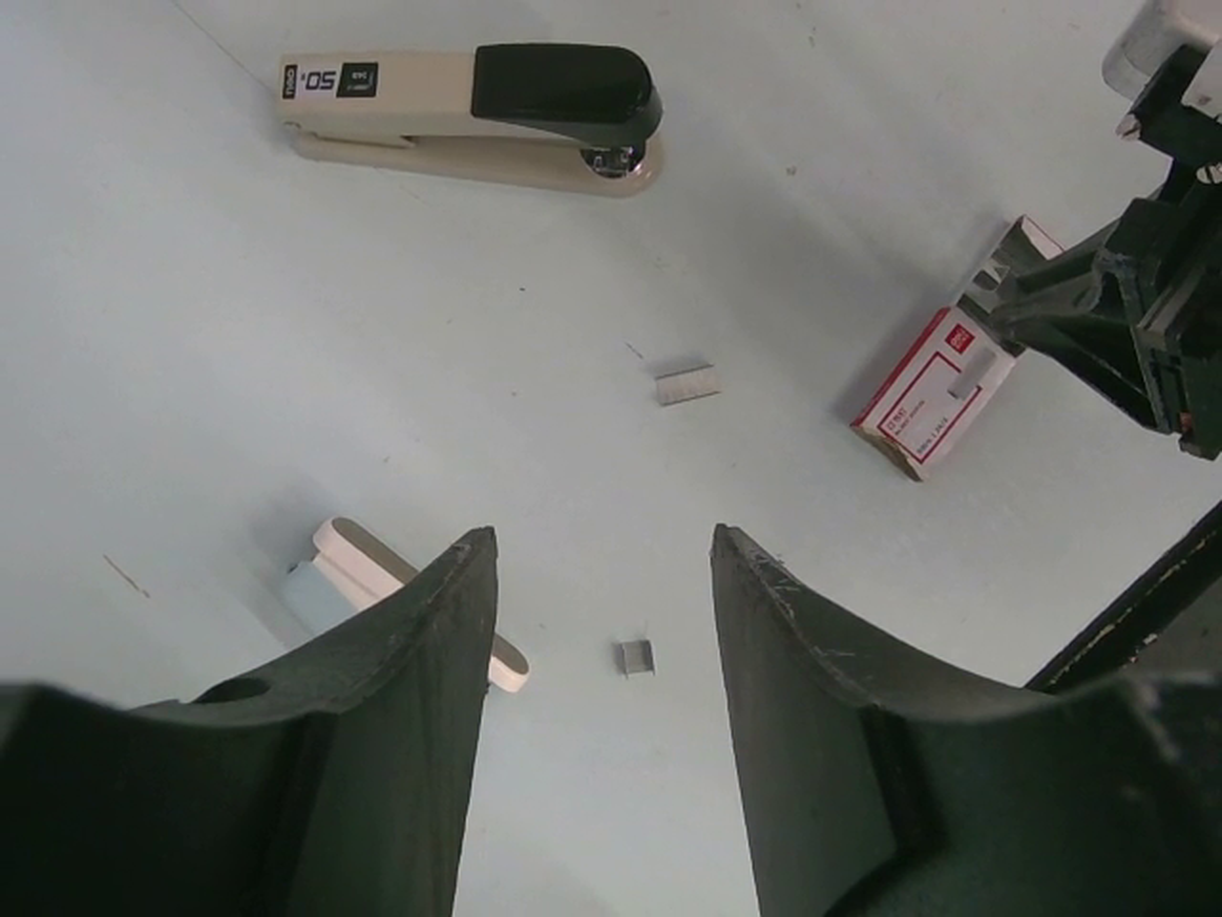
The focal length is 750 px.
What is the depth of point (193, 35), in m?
0.309
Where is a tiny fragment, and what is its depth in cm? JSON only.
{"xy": [694, 383], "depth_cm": 32.4}
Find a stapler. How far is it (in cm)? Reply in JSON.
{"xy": [537, 115], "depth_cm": 26.3}
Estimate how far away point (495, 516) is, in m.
0.322
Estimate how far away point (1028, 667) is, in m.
0.341
